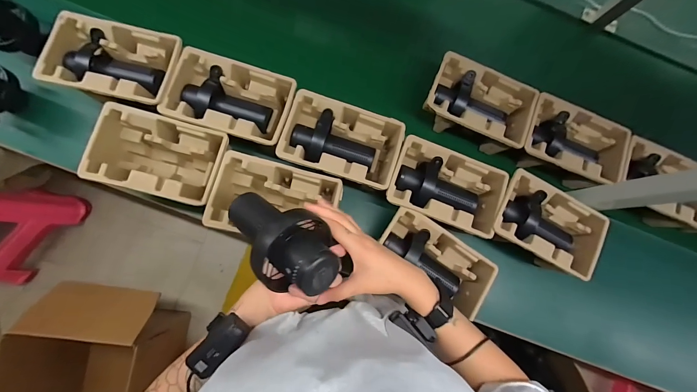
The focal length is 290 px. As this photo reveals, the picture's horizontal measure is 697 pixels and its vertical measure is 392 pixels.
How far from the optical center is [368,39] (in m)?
0.876

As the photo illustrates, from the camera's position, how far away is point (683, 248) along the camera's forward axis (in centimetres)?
86.3

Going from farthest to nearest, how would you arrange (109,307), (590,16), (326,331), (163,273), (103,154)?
(163,273) > (109,307) > (590,16) > (103,154) > (326,331)

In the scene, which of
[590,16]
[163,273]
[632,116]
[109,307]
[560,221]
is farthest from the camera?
[163,273]

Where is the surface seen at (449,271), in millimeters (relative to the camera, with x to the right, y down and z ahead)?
(207, 154, 598)

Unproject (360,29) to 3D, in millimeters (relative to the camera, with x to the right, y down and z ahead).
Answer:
(36, -493, 869)

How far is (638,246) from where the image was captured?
3.316 feet

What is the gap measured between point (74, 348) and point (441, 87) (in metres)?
1.463

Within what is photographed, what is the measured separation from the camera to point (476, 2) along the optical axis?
0.896 m

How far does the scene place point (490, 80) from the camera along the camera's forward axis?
0.642 metres

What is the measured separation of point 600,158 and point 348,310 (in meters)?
0.684

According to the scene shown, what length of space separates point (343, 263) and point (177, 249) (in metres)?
1.163

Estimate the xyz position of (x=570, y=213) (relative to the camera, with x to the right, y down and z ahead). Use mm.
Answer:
(480, 38, 633)

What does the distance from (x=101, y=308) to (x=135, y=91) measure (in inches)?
37.25

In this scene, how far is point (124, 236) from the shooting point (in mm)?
1291

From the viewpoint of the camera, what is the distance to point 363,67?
90.2cm

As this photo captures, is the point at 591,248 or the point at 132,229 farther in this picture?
the point at 132,229

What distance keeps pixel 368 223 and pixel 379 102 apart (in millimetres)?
432

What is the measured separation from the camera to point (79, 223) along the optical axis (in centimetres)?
125.0

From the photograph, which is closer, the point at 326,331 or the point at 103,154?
the point at 326,331

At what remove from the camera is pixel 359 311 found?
0.389 m

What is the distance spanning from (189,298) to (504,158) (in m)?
1.305
